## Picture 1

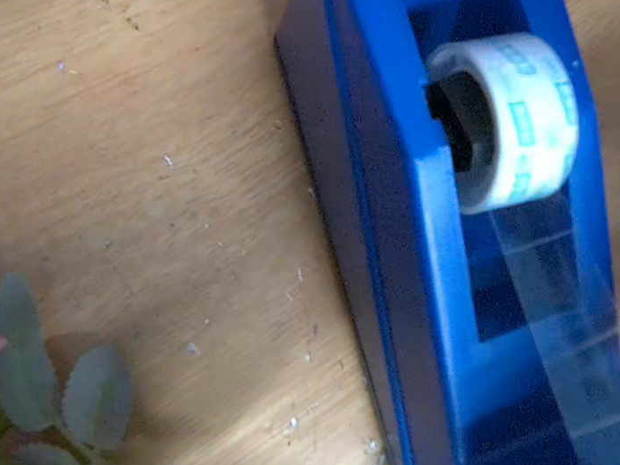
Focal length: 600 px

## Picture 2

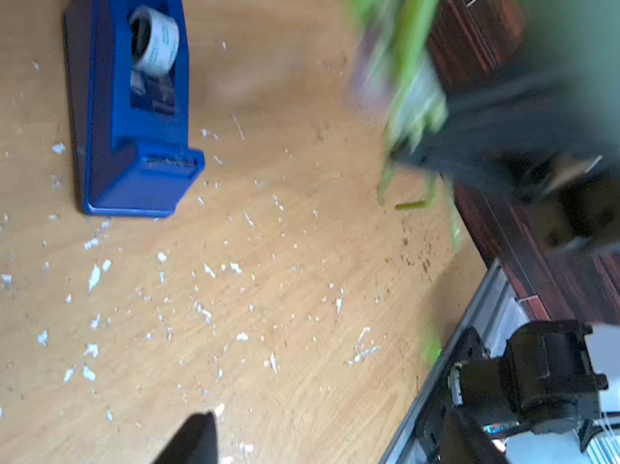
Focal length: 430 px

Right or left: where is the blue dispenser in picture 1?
right
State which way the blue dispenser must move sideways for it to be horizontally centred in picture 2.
right
